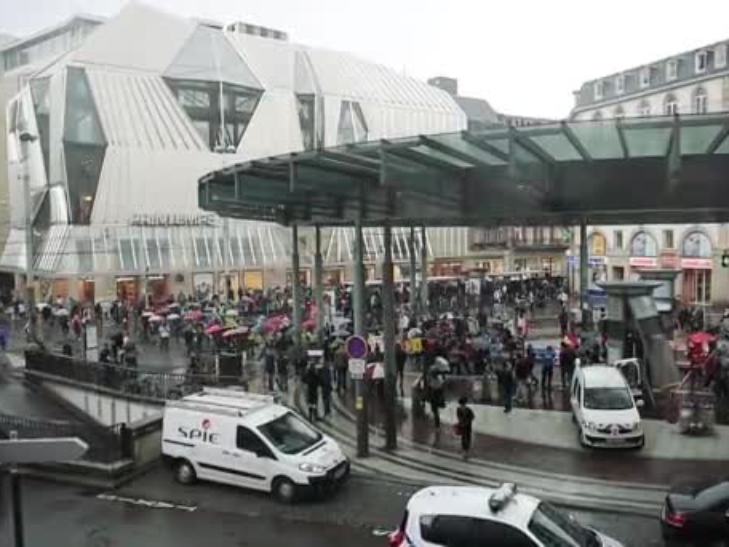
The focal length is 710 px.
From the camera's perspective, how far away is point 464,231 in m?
69.5

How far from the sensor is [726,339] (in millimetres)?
25751

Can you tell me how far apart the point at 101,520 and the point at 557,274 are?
61.4m

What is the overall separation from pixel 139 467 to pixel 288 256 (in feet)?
140

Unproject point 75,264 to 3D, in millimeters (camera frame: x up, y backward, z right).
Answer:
(578, -47395, -18863)

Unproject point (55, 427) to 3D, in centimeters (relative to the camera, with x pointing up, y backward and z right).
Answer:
(-320, -1505, -641)

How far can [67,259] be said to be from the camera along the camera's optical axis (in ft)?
156

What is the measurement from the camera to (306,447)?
43.2ft

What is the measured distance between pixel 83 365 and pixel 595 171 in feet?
55.0

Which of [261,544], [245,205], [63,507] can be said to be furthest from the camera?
[245,205]

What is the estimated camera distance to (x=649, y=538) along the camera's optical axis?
1054 cm

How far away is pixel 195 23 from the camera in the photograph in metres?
57.8

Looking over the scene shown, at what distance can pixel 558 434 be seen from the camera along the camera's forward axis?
16.7 meters

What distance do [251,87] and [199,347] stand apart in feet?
106

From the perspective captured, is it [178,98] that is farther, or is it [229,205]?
[178,98]

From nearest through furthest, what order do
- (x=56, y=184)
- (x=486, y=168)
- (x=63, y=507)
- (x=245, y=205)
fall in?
(x=63, y=507) → (x=486, y=168) → (x=245, y=205) → (x=56, y=184)

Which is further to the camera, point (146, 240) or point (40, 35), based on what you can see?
point (40, 35)

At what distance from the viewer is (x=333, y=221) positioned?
84.4 feet

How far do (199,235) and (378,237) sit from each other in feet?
49.1

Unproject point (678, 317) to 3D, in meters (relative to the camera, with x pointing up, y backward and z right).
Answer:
(-2.14, -33.68, 15.29)

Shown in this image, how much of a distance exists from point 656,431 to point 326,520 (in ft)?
29.8

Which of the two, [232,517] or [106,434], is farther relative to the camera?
[106,434]

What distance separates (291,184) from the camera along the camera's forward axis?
15494 mm
